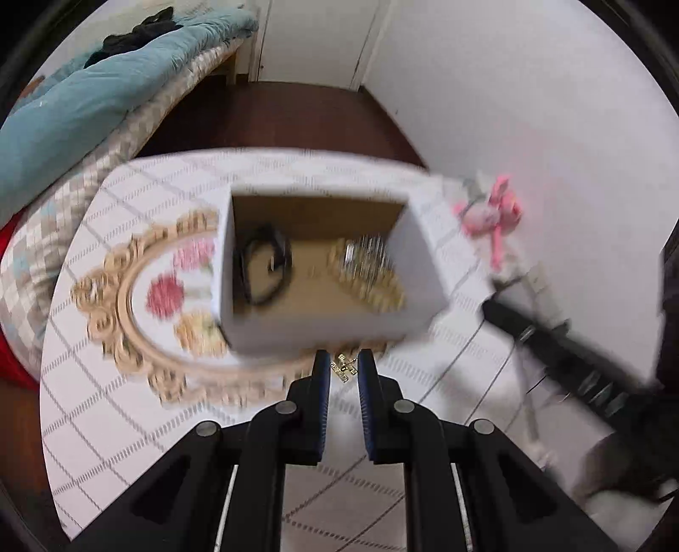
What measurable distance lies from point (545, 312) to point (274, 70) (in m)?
2.295

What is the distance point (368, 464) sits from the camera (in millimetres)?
181

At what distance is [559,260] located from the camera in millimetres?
564

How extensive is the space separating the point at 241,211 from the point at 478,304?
0.947ft

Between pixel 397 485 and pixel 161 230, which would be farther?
pixel 161 230

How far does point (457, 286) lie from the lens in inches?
11.89

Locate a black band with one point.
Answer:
[265, 270]

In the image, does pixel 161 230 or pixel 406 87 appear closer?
pixel 161 230

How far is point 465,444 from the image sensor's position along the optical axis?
0.063 metres

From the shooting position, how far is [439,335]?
0.260 metres

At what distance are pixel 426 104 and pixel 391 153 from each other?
13.93 inches

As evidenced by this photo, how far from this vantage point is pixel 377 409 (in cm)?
8.0

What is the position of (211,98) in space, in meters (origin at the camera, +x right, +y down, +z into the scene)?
(-0.875, -1.268, 1.227)

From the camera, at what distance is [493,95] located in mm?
654

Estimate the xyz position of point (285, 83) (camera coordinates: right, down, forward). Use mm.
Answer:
(-450, -1634, 1567)

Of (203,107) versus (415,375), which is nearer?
(415,375)

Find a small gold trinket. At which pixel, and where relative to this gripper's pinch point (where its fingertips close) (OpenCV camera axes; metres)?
[343, 367], offset (0.001, 0.034, 0.089)

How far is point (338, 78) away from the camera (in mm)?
1643

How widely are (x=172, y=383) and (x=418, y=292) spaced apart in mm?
236

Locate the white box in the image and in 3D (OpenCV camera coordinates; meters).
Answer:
(323,338), at (-0.015, 0.040, 0.206)
